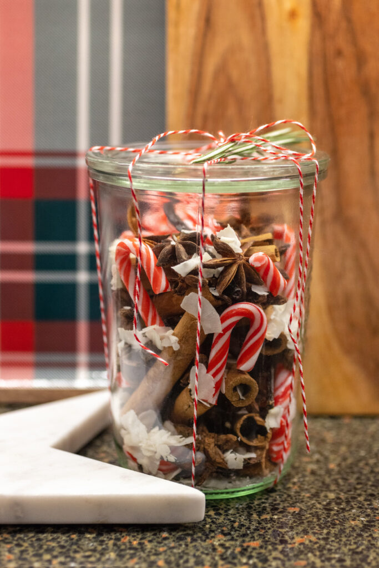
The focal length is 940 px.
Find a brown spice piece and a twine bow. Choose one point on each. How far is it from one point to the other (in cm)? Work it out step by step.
Brown spice piece: at (167, 373), depth ~ 41.3 cm
Twine bow: at (215, 156), depth ~ 42.9 cm
Offset across the image ~ 9.9 cm
Depth offset = 42.9 - 41.3 = 1.6 cm
Distance = sqrt(offset across the image**2 + depth offset**2) = sqrt(9.9**2 + 1.6**2) = 10.0 cm
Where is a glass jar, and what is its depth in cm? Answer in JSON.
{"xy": [226, 317], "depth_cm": 40.2}
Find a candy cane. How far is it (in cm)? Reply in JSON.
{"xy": [247, 345], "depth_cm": 40.8}
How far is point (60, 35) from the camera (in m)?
0.53
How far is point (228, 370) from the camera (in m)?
0.41
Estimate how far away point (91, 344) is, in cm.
55.8
